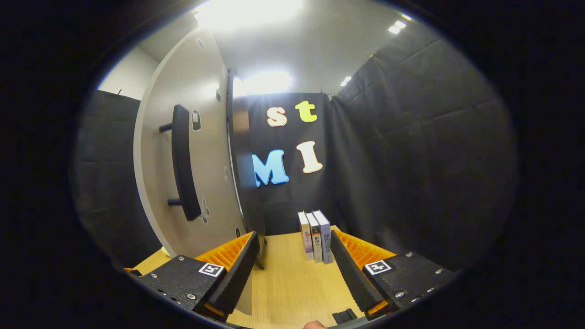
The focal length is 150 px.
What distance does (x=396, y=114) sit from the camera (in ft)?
1.80

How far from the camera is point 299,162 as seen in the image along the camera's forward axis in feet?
3.55

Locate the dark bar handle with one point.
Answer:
(183, 164)

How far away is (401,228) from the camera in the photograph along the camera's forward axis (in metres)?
0.54

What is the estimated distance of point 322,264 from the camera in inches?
18.84

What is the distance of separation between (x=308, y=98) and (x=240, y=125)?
3.245ft

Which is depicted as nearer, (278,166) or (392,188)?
(392,188)

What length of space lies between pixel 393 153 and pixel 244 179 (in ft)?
2.34

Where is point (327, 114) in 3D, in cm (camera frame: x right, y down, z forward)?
(30.8, -54.5, 120.4)

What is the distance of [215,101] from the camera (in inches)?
12.63

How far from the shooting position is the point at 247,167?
0.56 meters

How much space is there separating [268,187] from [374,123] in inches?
33.87

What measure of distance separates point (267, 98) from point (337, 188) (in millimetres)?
1072

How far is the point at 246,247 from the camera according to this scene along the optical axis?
0.11 meters

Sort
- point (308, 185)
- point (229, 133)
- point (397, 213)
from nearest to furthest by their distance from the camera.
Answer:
point (229, 133), point (397, 213), point (308, 185)

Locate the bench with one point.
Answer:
[292,288]

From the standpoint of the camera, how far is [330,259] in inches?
18.48

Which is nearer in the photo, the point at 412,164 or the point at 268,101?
the point at 412,164

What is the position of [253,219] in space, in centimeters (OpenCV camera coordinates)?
(-14.5, 21.6, 49.3)
